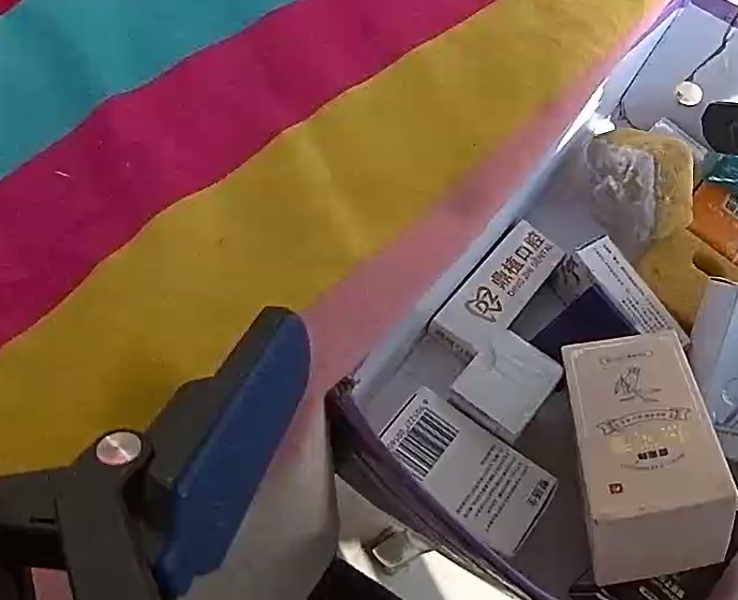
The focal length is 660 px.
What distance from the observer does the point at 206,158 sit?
6.88 inches

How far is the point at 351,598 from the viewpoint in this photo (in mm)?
208

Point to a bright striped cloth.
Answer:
(94,4)

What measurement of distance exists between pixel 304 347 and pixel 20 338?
0.247 ft

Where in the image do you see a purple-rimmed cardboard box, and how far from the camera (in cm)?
(733, 19), 30.1 cm

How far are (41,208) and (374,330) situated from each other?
0.305 ft

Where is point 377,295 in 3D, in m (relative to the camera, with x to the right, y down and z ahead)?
(0.002, -0.001, 0.165)

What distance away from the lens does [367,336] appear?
0.525 ft

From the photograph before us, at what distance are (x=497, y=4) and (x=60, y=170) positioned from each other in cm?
16.3

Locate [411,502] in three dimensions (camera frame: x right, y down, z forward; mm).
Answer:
(9, 58, 182)

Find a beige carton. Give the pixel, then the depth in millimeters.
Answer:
(647, 455), 221 millimeters

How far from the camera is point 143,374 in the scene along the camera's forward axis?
0.482ft

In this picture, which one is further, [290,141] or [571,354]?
[571,354]

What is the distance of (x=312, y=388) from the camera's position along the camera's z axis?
15.3cm

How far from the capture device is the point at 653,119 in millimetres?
381

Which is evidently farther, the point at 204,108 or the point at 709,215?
the point at 709,215

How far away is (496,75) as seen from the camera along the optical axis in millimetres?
206

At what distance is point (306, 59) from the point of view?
196 millimetres

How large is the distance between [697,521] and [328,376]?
14.4cm
